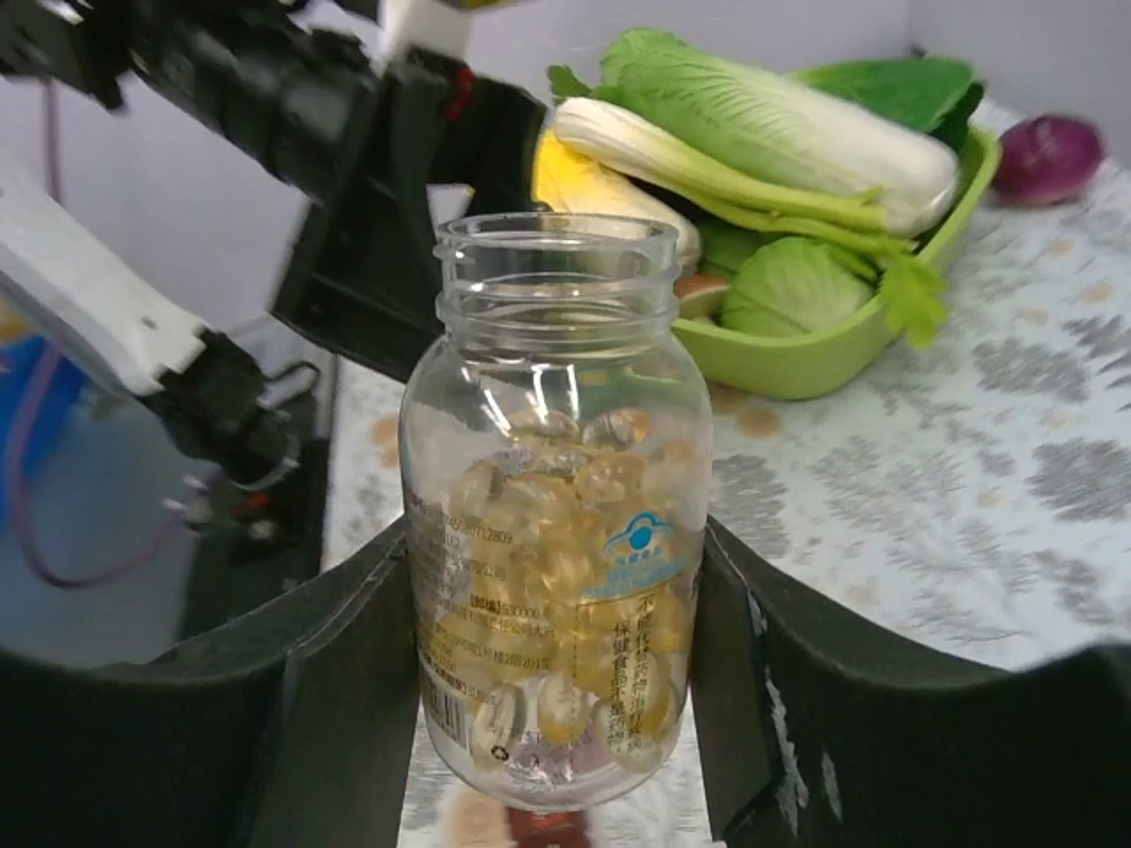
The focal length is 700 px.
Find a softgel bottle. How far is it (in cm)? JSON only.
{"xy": [555, 414], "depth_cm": 9.4}
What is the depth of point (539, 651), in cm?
10.2
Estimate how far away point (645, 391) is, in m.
0.10
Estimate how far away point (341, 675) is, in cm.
8.1
